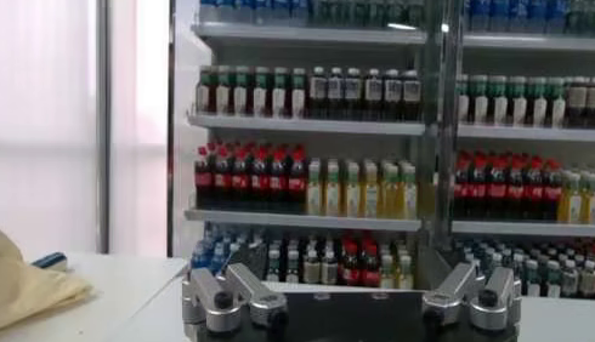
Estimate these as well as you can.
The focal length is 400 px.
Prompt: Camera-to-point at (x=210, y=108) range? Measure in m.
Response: About 1.56 metres.

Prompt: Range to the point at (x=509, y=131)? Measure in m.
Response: About 1.45 metres.

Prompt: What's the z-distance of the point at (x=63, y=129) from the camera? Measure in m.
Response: About 2.23 metres.

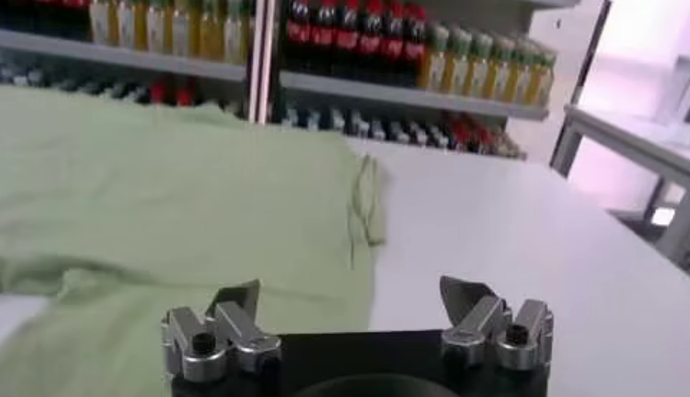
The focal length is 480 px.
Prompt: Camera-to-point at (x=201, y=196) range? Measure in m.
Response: About 0.45 metres.

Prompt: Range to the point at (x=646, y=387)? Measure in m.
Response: About 0.30 metres.

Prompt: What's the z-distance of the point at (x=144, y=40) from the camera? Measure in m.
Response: About 1.42 metres.

